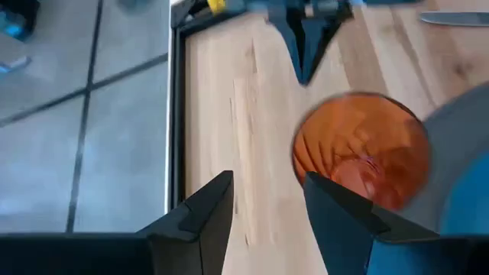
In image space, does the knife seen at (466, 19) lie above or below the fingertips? Above.
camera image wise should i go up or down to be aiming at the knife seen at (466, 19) up
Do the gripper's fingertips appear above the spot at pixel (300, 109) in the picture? No.
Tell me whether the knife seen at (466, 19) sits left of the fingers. No.
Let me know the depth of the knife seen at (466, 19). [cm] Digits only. 30.4
